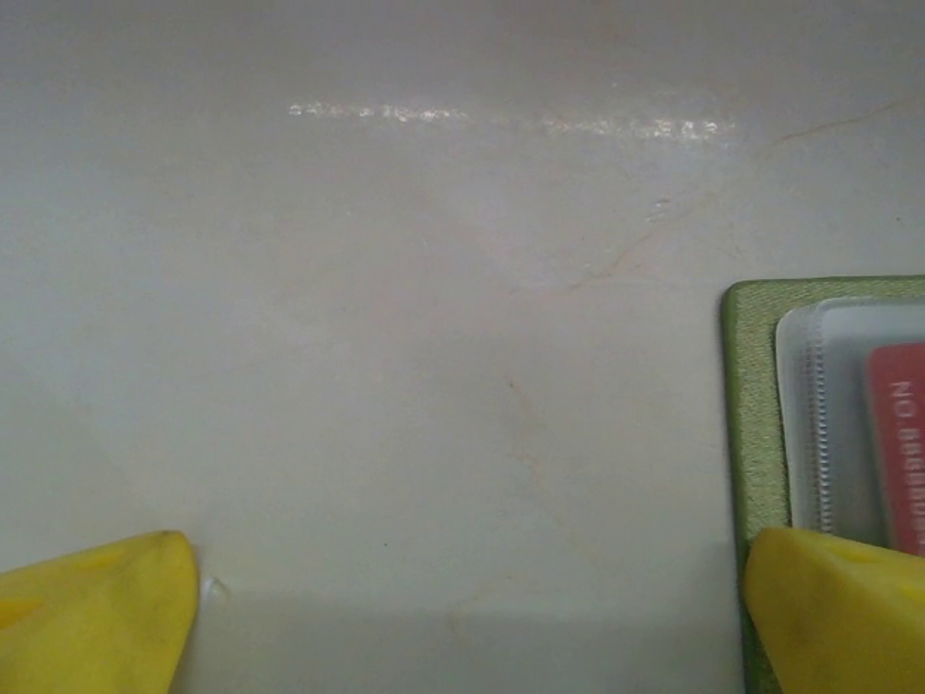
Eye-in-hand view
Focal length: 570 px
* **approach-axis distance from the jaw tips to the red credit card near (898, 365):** 1 cm
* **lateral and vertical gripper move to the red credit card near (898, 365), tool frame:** right 7 cm and up 3 cm
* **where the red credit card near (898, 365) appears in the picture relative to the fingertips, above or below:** above
